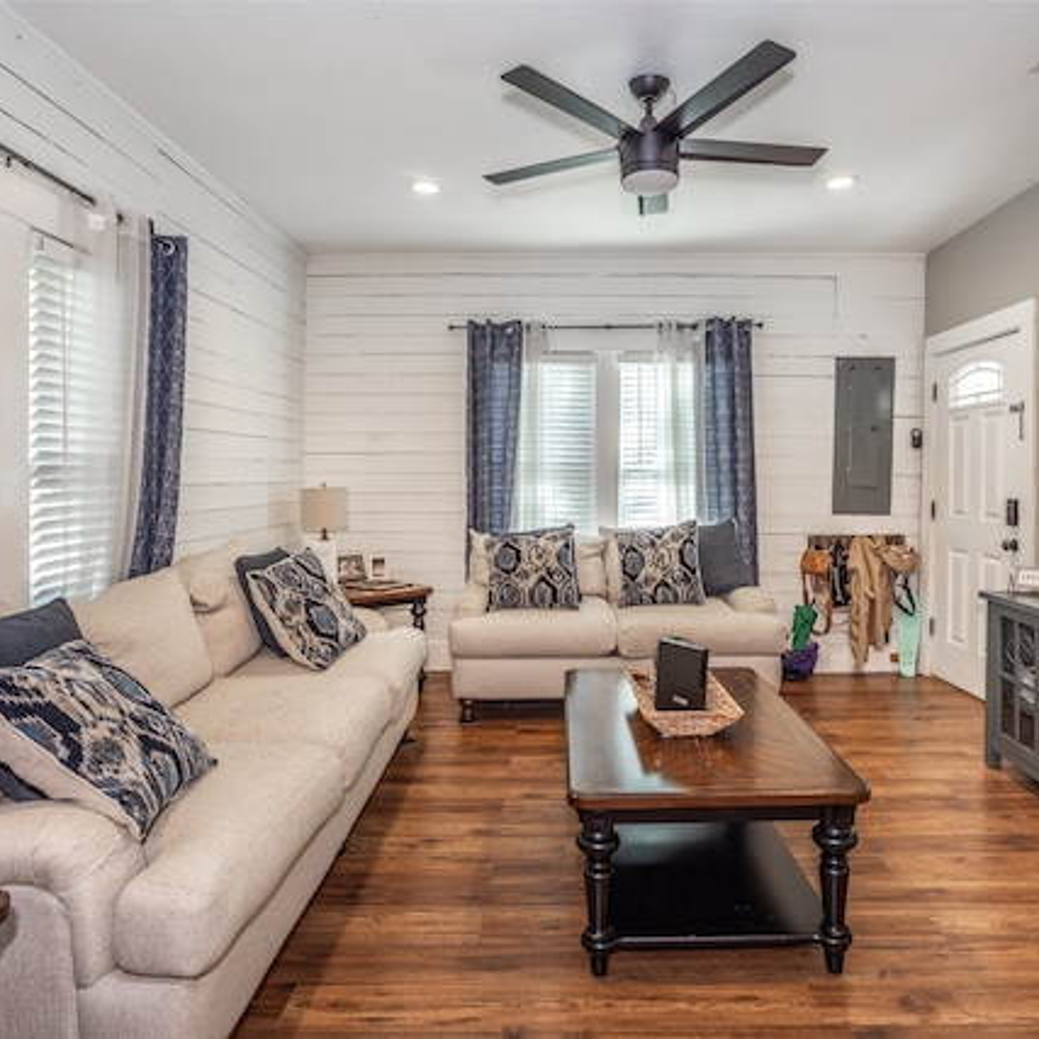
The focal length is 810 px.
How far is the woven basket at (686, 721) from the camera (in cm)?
241.6
